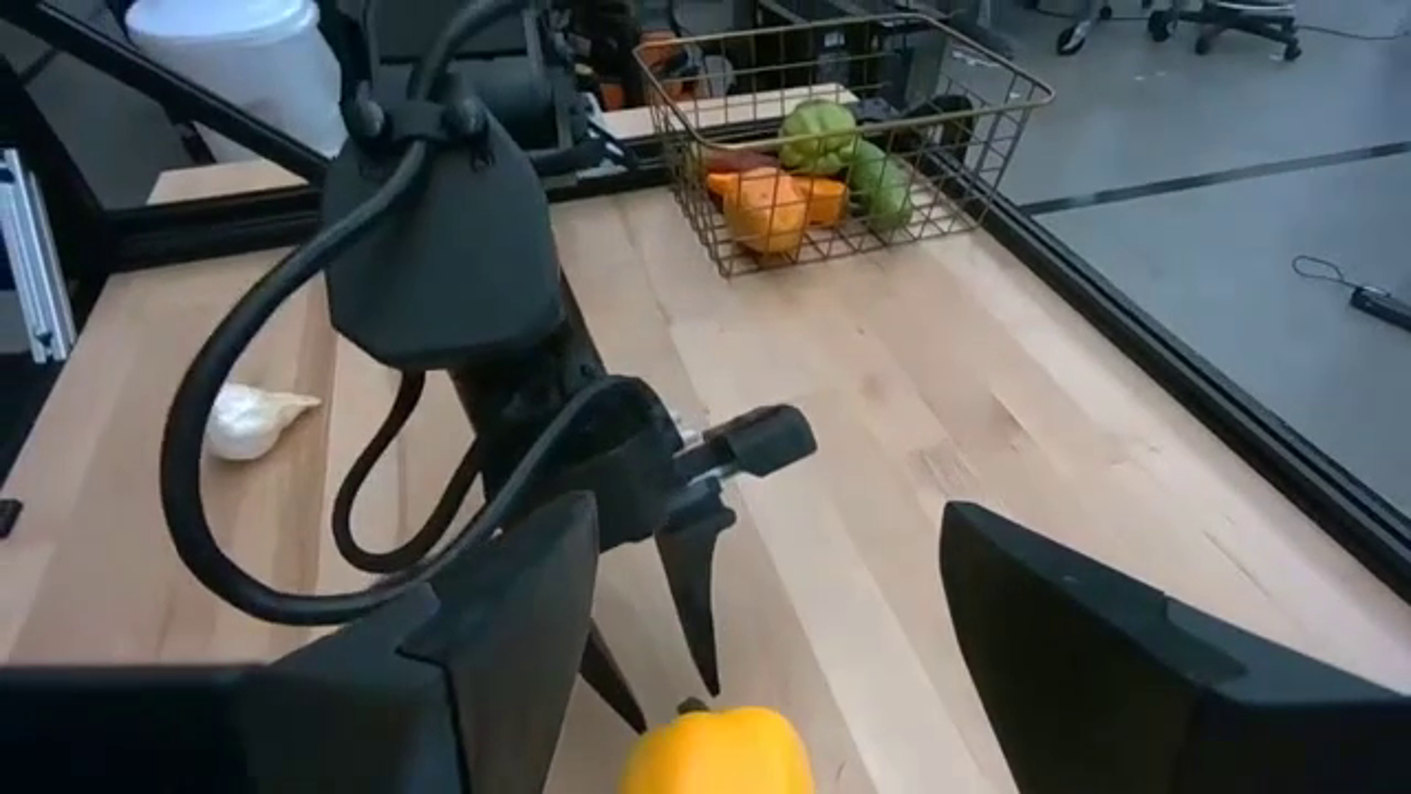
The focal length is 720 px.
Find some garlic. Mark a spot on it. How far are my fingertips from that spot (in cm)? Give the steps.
Where the fingertips would meet: at (782, 522), depth ≈ 10.9 cm
Garlic: at (252, 415), depth ≈ 41.8 cm
Forward = object depth - fingertip depth = 41.8 - 10.9 = 30.9 cm
Right of the fingertips ≈ -28.1 cm
Down from the fingertips ≈ -1.0 cm
Total distance = sqrt(forward^2 + right^2 + down^2) = sqrt(30.9^2 + (-28.1)^2 + (-1.0)^2) = 41.8 cm
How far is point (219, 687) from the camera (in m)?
0.035
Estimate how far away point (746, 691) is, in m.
0.334
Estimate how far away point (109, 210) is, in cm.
59.3
